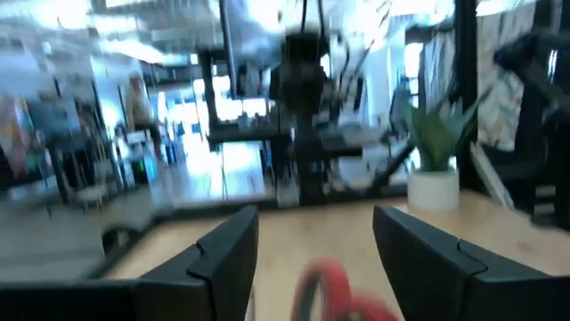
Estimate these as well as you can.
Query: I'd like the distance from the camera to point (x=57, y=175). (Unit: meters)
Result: 3.52 m.
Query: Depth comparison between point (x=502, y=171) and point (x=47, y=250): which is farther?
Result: Point (x=47, y=250).
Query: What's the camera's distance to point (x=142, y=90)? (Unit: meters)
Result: 4.08 m.
